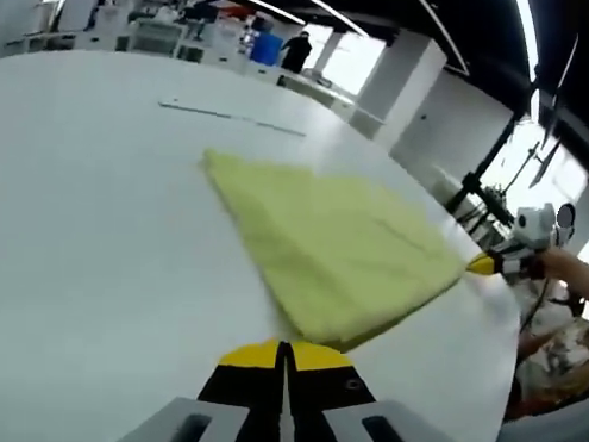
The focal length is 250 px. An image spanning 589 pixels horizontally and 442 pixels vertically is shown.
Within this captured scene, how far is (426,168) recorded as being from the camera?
14.198 ft

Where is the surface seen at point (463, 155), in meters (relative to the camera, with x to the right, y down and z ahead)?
(3.096, -1.230, 3.767)

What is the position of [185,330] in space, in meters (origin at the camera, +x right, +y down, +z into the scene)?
(-0.056, 0.056, 0.112)

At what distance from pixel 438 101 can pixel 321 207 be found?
5255mm

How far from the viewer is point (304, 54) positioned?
3.832 m

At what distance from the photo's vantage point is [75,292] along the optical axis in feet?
0.300

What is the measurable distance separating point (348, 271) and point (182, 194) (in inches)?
5.94

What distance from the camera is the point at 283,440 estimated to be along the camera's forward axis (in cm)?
8.7

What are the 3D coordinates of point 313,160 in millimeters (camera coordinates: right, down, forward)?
(31, -97, 397)

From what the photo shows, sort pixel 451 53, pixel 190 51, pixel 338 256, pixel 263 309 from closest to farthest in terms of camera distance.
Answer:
pixel 263 309 → pixel 338 256 → pixel 190 51 → pixel 451 53

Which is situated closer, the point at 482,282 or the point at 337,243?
the point at 337,243

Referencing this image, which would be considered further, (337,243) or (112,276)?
(337,243)

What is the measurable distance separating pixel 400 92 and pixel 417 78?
1.516 feet

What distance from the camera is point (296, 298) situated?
0.158 m

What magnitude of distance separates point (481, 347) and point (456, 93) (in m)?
5.288

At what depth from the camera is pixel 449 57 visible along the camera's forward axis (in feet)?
11.057

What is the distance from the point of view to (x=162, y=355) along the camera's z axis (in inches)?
3.77

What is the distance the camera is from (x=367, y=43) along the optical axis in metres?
4.515

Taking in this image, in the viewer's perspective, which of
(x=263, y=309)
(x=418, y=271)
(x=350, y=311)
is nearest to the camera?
(x=263, y=309)

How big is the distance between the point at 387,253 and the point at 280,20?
287.96 inches

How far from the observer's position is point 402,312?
20.1cm

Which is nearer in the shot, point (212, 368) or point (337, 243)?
point (212, 368)

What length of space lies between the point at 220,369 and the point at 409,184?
2.224 feet
